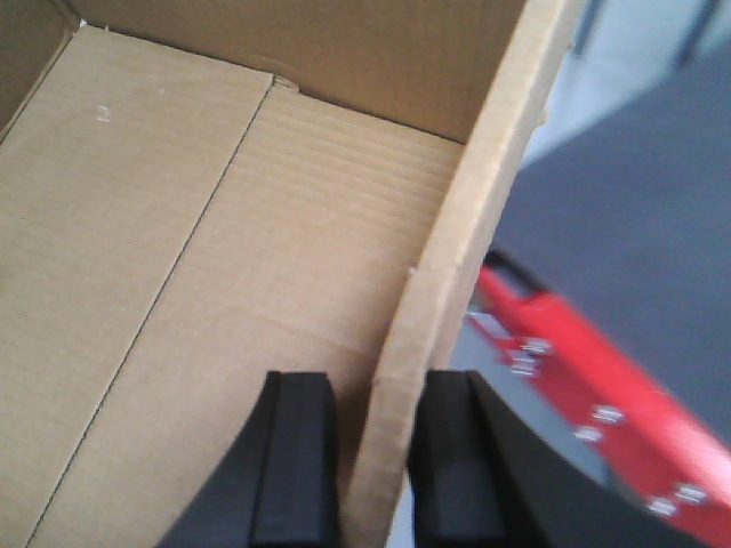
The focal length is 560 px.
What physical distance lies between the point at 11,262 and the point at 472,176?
0.299 meters

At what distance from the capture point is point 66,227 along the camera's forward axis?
322 millimetres

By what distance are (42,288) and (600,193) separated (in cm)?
50.7

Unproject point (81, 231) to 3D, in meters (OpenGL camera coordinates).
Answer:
(-0.160, 0.014, -0.320)

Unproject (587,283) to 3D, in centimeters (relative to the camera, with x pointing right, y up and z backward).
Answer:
(20.6, -2.6, -52.8)

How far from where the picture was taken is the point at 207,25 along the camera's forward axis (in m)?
0.321

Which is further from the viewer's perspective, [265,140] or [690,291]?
[690,291]

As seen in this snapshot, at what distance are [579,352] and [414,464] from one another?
40.9 cm

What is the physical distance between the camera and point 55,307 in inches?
12.05

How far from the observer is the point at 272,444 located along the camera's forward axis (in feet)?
0.283

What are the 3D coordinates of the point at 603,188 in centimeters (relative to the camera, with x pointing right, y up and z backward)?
(24.6, 6.9, -58.9)

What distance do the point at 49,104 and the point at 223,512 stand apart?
1.192 ft

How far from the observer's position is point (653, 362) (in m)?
0.499

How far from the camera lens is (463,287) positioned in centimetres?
12.4

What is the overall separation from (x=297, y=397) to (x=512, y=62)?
8.3 centimetres

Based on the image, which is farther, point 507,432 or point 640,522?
point 507,432

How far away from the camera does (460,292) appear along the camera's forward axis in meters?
0.122

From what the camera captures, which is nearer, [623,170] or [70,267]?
[70,267]

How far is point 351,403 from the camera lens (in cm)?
23.8

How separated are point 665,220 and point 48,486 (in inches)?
21.94

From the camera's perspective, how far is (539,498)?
0.229 feet

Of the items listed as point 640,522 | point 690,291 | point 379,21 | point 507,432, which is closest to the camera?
point 640,522

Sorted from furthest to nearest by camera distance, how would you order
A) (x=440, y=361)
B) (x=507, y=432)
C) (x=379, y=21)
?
1. (x=379, y=21)
2. (x=440, y=361)
3. (x=507, y=432)
